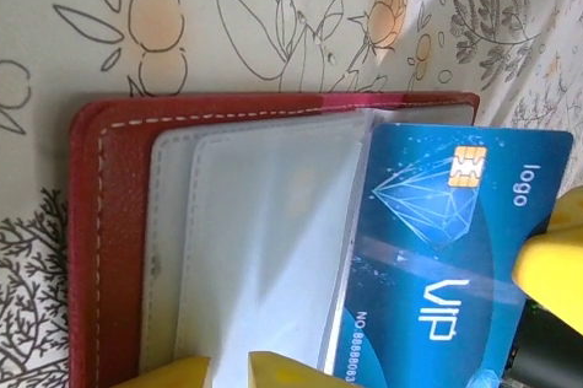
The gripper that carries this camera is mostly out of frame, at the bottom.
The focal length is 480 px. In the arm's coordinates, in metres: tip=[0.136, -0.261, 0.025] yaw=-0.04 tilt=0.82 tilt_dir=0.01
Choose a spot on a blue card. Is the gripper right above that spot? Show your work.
Blue card: pixel (444, 249)
Where the gripper would land: (208, 362)
Gap right in the image ≈ 0.071 m
Gap up in the image ≈ 0.004 m
Image right, in the arm's axes = (cos(yaw), sin(yaw)) = (cos(-0.04), sin(-0.04)) = (0.999, -0.040)
Image up, in the arm's axes = (-sin(yaw), cos(yaw)) = (0.040, 0.999)
Move = gap right × image right + gap up × image up = 0.071 × (0.999, -0.040) + 0.004 × (0.040, 0.999) = (0.071, 0.001) m
New position = tip + move = (0.136, -0.261) + (0.071, 0.001) = (0.207, -0.260) m
Distance to move = √(0.071² + 0.001²) = 0.071 m
Lined up (within 0.02 m)? 0.071 ≥ 0.02, so no
